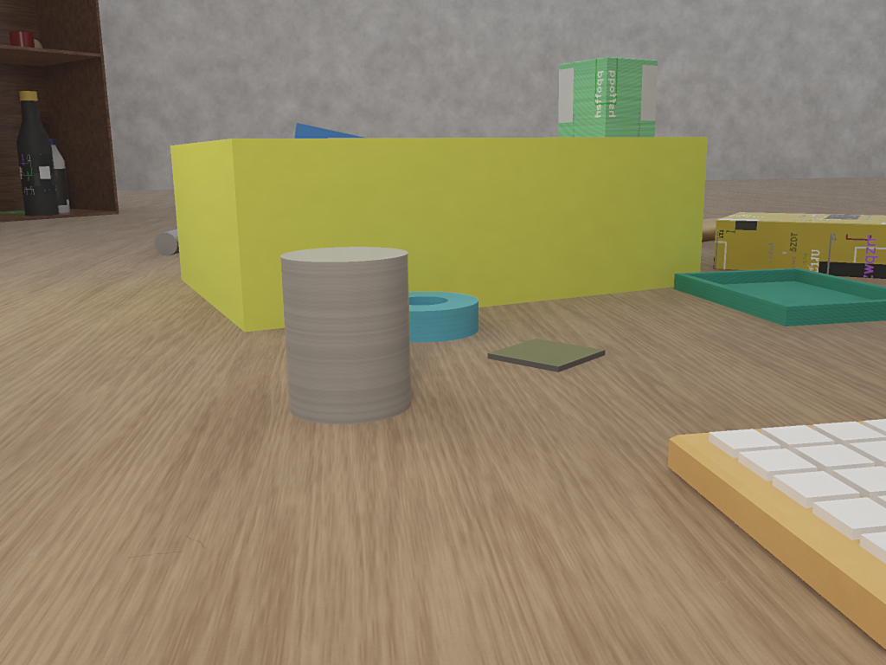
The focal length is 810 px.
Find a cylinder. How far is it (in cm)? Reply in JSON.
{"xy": [347, 333], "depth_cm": 32.9}
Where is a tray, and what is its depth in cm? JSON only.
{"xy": [788, 292], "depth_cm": 61.8}
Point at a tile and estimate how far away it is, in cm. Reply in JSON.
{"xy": [546, 354], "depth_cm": 43.6}
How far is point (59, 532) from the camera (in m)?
0.242
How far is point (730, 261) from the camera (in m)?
0.755
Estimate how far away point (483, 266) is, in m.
0.586
